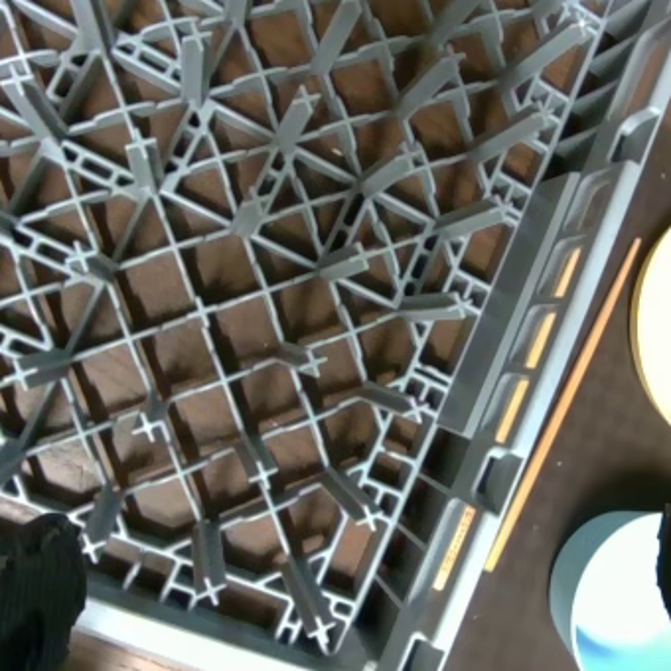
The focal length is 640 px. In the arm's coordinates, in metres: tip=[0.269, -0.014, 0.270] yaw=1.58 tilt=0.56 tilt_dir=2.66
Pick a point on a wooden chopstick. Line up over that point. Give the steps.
Wooden chopstick: at (620, 279)
Spot straight below the gripper: (219, 390)
Error right in the picture ≈ 0.262 m
Error up in the picture ≈ 0.072 m
Picture right, in the arm's axes = (cos(yaw), sin(yaw)) = (cos(1.58), sin(1.58)) = (-0.009, 1.000)
Picture up, in the arm's axes = (-sin(yaw), cos(yaw)) = (-1.000, -0.009)
Move = error right × picture right + error up × picture up = 0.262 × (-0.009, 1.000) + 0.072 × (-1.000, -0.009) = (-0.074, 0.261) m
Goal = tip + move = (0.269, -0.014) + (-0.074, 0.261) = (0.195, 0.247) m
Distance to move = √((-0.074)² + 0.261²) = 0.271 m
Lined up before the move (within 0.02 m)? 0.271 ≥ 0.02, so no
